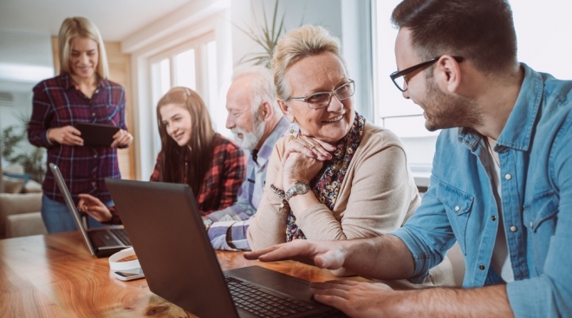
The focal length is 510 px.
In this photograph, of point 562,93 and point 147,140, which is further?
point 147,140

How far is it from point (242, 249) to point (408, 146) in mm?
1453

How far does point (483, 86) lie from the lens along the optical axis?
3.35 feet

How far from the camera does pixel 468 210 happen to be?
1133 millimetres

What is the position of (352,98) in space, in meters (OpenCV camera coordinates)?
(0.21, -0.19, 1.60)

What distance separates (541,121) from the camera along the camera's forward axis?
0.95 meters

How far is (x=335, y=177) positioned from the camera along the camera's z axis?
155cm

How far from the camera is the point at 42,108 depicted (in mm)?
3455

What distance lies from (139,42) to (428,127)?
3.17 m

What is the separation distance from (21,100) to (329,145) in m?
2.80

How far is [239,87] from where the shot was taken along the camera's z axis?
2365 millimetres

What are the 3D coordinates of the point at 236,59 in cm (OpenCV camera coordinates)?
(-36, -72, 371)

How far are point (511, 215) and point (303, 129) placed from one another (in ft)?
2.53

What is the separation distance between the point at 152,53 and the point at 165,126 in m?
1.33

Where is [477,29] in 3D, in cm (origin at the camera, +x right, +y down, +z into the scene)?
(37, -25, 100)

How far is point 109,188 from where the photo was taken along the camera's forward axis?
3.39 ft

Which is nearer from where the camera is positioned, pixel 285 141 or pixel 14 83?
pixel 285 141

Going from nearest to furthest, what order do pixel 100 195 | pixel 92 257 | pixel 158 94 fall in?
pixel 92 257, pixel 100 195, pixel 158 94

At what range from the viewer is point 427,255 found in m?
1.25

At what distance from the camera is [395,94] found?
2826mm

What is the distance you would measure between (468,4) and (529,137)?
28cm

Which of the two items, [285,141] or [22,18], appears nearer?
[285,141]

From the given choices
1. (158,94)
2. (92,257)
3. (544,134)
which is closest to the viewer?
(544,134)
